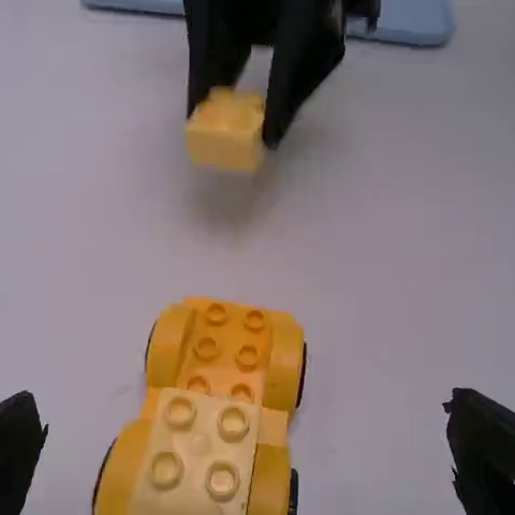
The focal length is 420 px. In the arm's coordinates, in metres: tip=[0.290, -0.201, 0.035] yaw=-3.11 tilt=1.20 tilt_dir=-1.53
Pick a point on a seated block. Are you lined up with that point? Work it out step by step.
Seated block: at (197, 455)
Going straight down, the gripper lands at: (248, 463)
Error right in the image ~ -0.014 m
Error up in the image ~ 0.002 m
Image right, in the arm's axes = (cos(yaw), sin(yaw)) = (cos(-3.11), sin(-3.11)) = (-1.000, -0.032)
Image up, in the arm's axes = (-sin(yaw), cos(yaw)) = (0.032, -1.000)
Move = error right * image right + error up * image up = -0.014 * (-1.000, -0.032) + 0.002 * (0.032, -1.000) = (0.014, -0.002) m
Target = tip + move = (0.290, -0.201) + (0.014, -0.002) = (0.304, -0.203) m
Length of the move = sqrt(0.014**2 + (-0.002)**2) = 0.014 m
Lined up (within 0.02 m)? 0.014 < 0.02, so yes
